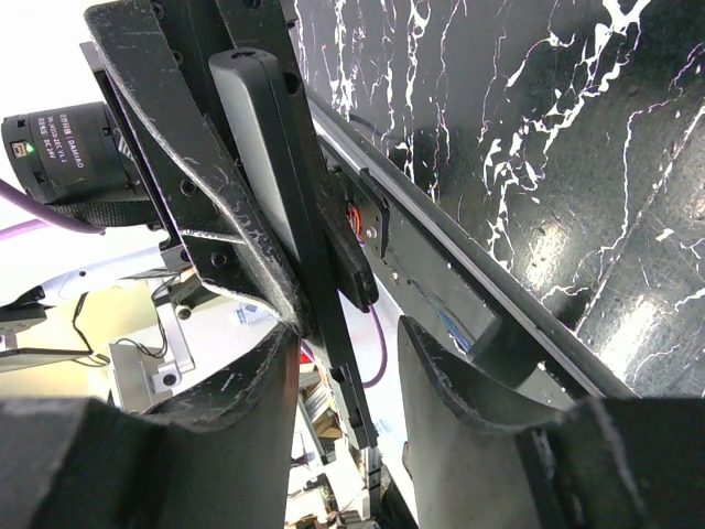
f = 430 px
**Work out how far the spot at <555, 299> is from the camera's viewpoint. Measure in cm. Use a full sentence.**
The spot at <555, 299> sits 26.9 centimeters from the camera.

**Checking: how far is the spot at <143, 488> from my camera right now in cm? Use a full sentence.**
The camera's distance to the spot at <143, 488> comes out to 4.3 centimeters.

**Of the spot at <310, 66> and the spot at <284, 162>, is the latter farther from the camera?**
No.

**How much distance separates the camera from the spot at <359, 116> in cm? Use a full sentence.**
The distance between the lens and the spot at <359, 116> is 45.0 centimeters.

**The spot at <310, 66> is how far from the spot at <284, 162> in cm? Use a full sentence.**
In the real scene, the spot at <284, 162> and the spot at <310, 66> are separated by 49.4 centimeters, point to point.

